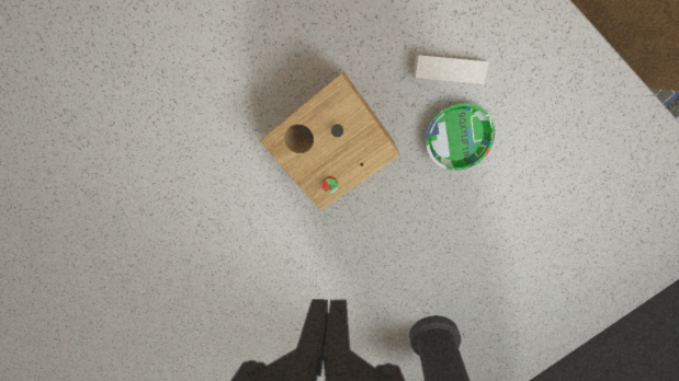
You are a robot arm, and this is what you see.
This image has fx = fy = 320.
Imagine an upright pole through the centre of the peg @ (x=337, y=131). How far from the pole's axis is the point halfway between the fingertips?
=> 0.025 m
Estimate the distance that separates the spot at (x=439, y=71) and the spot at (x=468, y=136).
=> 0.100 m
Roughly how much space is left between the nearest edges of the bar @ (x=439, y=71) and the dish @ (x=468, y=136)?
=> 0.024 m
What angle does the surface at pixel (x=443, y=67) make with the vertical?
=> 90 deg
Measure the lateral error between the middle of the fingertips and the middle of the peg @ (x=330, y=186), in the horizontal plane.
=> 0.047 m
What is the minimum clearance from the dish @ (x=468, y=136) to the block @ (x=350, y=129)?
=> 0.042 m
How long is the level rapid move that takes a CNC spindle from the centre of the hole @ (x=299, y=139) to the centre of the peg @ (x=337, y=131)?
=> 0.046 m
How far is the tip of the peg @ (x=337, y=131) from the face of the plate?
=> 0.007 m
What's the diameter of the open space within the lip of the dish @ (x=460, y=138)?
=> 0.083 m
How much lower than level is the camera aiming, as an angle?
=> 68 deg
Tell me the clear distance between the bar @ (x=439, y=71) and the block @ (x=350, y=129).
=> 0.066 m
